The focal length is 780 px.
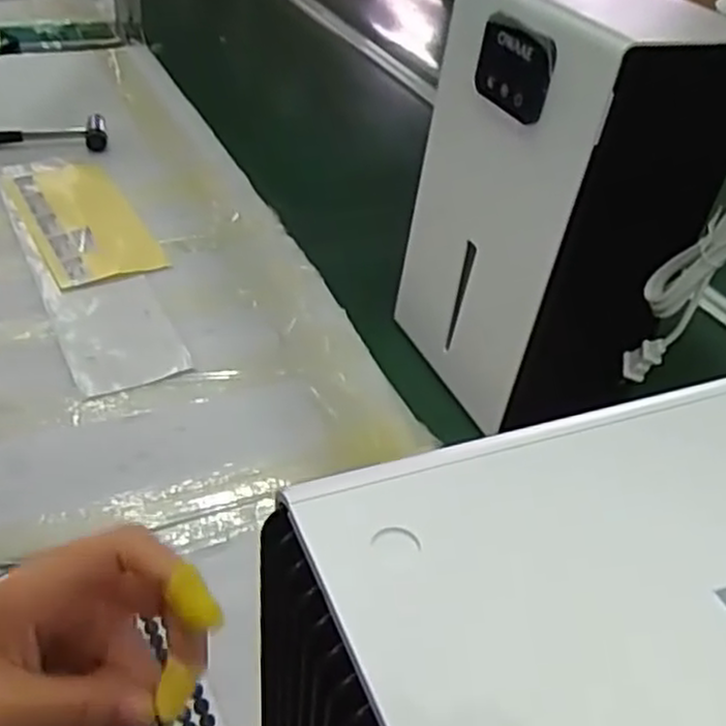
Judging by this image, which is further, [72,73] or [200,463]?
[72,73]

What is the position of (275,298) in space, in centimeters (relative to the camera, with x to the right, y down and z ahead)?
(-9.2, -6.8, 82.1)

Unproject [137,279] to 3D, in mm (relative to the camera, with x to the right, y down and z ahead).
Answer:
(-243, -90, 834)

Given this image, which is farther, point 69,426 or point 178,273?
point 178,273

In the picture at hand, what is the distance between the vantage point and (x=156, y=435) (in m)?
0.661

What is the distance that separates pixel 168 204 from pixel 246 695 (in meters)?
0.674

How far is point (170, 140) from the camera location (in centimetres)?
115.2

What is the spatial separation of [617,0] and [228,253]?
46.0 centimetres

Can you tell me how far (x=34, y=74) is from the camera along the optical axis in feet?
4.361

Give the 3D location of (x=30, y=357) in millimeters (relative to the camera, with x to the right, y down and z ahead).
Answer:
(-312, -5, 721)

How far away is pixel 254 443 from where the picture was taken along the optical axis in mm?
666

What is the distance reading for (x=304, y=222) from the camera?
1.024 metres

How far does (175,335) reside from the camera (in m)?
0.766

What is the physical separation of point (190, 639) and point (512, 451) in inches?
5.79

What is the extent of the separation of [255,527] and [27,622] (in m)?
0.330

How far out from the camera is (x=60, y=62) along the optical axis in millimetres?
1349

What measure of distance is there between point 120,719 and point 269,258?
66.4 cm

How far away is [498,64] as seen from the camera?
59.8 centimetres

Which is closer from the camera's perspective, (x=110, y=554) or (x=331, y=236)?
(x=110, y=554)

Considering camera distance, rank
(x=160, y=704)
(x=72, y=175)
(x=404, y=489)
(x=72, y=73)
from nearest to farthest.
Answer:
(x=404, y=489) → (x=160, y=704) → (x=72, y=175) → (x=72, y=73)

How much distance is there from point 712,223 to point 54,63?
1180 mm

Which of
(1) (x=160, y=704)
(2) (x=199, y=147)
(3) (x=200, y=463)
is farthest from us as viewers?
(2) (x=199, y=147)

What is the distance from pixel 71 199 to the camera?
988 millimetres
